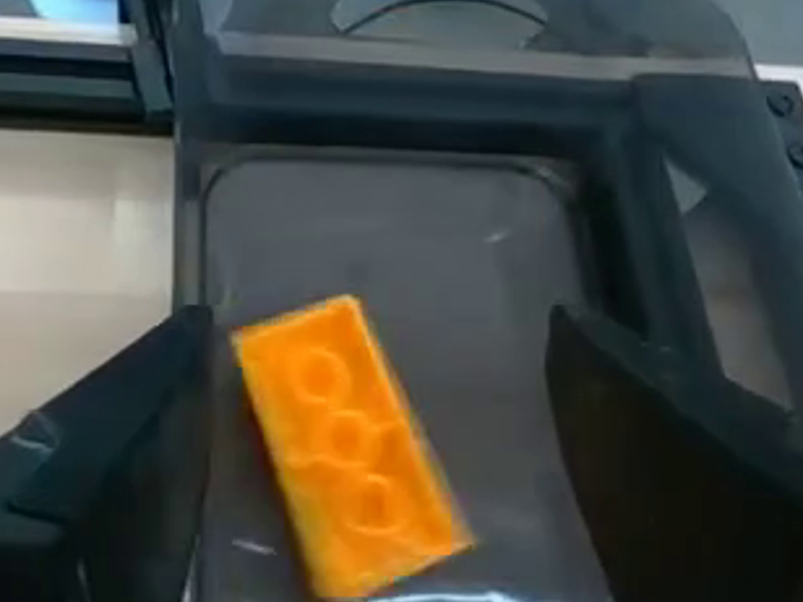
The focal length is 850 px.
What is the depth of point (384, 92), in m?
0.255
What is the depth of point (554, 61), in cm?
26.1
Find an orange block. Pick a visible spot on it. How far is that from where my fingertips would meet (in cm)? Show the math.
Where the fingertips would meet: pixel (404, 352), depth ≈ 10.9 cm
Orange block: pixel (348, 444), depth ≈ 19.1 cm
Forward = object depth - fingertip depth = 19.1 - 10.9 = 8.2 cm
Right of the fingertips ≈ -0.5 cm
Down from the fingertips ≈ 3.5 cm
Straight-line distance = √(forward² + right² + down²) = √(8.2² + (-0.5)² + 3.5²) = 8.9 cm
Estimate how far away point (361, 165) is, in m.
0.262
